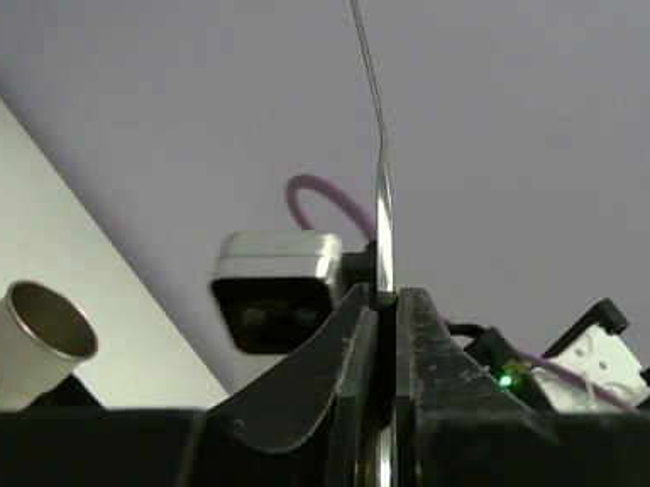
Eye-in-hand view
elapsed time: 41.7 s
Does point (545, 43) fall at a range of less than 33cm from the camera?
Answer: No
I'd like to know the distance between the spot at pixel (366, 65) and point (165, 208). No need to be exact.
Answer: Approximately 32cm
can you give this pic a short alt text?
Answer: black gripper jaws holding a thin metal tool
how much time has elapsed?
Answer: 41.7 s have elapsed.
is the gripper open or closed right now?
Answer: it's closed around a thin, shiny metal object.
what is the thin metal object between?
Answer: it's between the two black gripper jaws.
